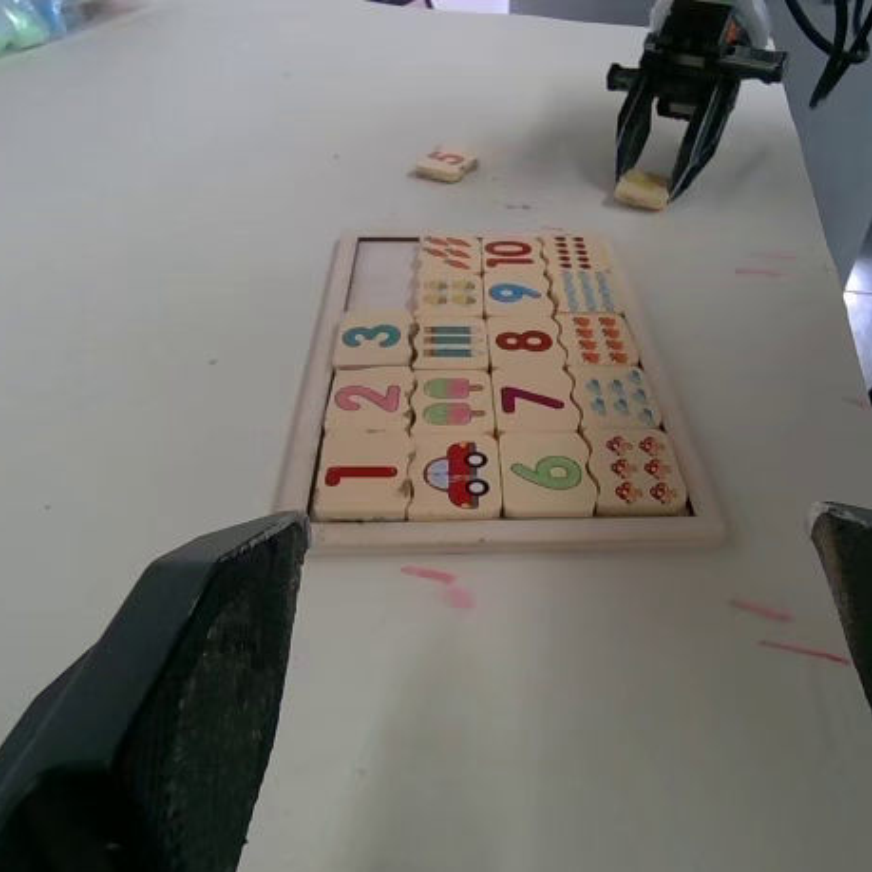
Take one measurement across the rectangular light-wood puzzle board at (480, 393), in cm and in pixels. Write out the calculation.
True span ≈ 13.1 cm
Edge pixels: (301, 393), (673, 393)
Span in the image = 673 − 301 = 372 px
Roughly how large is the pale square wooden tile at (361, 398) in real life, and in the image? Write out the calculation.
True span ≈ 2.7 cm
Edge pixels: (329, 398), (409, 398)
Span in the image = 409 − 329 = 80 px
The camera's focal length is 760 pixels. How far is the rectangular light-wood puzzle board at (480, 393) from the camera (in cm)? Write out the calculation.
Distance = focal length × true span / span in the image = 760 × 13.1 / 372 = 26.8 cm
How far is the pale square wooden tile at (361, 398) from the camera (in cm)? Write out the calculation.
Distance = focal length × true span / span in the image = 760 × 2.7 / 80 = 25.6 cm
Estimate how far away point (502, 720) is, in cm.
17.3
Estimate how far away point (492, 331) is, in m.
0.29
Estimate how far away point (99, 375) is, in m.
0.26
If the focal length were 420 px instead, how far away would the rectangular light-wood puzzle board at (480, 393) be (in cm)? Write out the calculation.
Distance = focal length × true span / span in the image = 420 × 13.1 / 372 = 14.8 cm
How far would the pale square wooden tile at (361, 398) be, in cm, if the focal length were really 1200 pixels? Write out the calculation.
Distance = focal length × true span / span in the image = 1200 × 2.7 / 80 = 40.5 cm
